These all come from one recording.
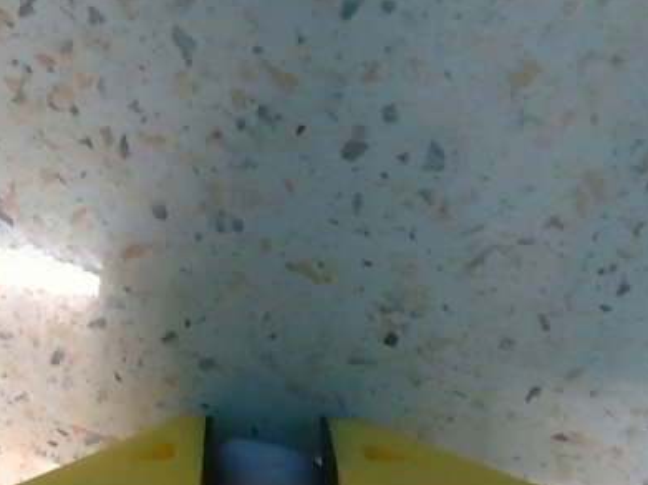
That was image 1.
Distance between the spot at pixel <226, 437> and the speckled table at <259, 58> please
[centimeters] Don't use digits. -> five centimetres
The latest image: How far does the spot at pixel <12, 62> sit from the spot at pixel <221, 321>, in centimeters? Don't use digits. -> four centimetres
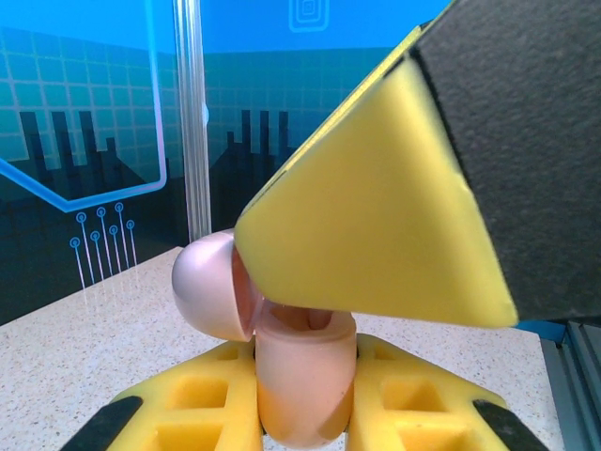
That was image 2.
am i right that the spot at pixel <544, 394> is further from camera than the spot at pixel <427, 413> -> yes
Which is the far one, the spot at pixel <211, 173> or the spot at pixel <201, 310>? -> the spot at pixel <211, 173>
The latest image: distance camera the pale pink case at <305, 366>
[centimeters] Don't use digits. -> seven centimetres
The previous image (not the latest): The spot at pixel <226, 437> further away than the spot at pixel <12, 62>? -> yes
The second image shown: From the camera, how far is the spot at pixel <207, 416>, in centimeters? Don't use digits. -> six centimetres
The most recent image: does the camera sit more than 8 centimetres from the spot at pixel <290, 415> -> no
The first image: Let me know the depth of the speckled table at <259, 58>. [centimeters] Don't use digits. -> seven centimetres
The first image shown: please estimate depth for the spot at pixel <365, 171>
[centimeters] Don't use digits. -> eight centimetres
